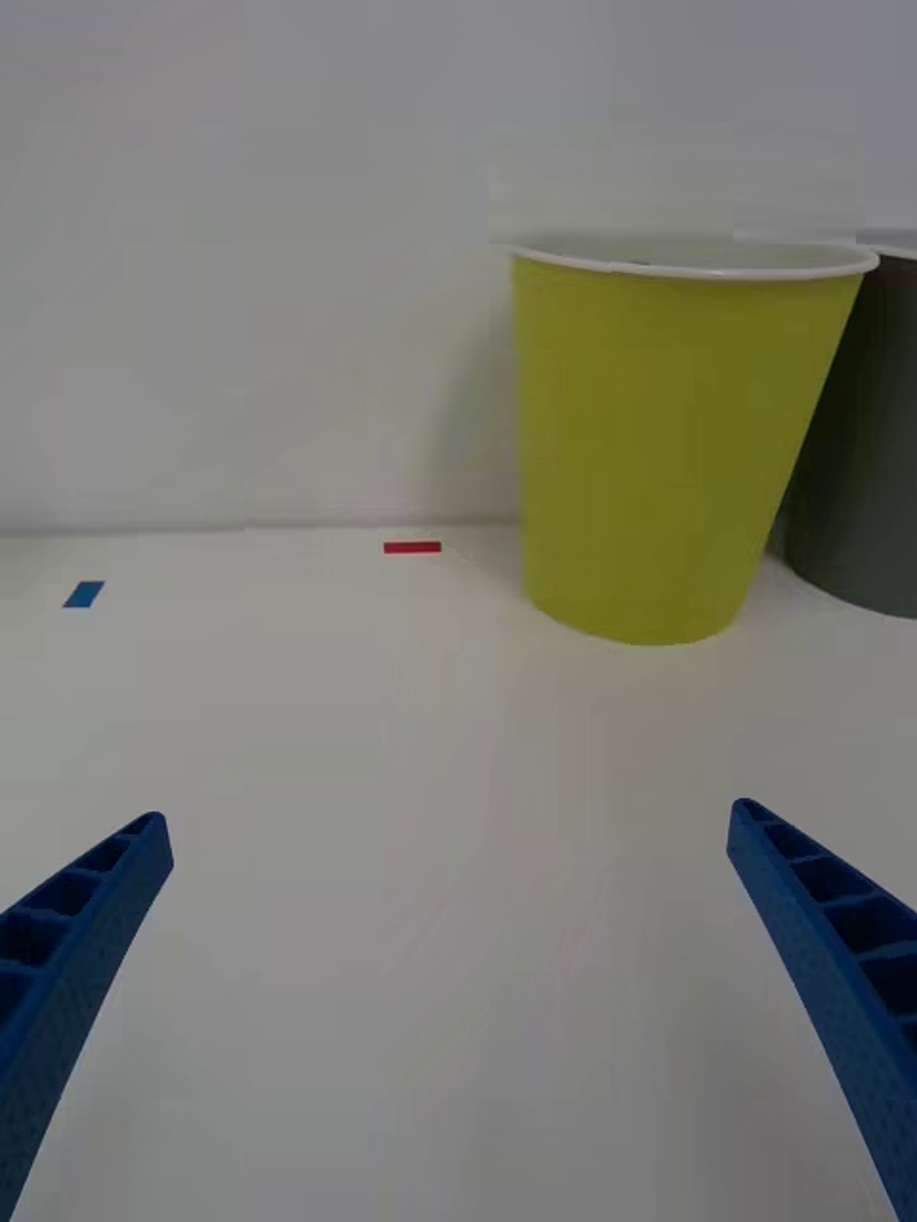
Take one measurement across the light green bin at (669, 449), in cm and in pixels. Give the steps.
Actual size ≈ 28.5 cm
Opposite edges: (677, 644), (695, 240)
Apparent size = √((695 − 677)² + (644 − 240)²) = 404 px
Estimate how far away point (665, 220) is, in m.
0.525
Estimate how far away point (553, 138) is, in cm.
49.4
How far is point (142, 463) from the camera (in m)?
0.594
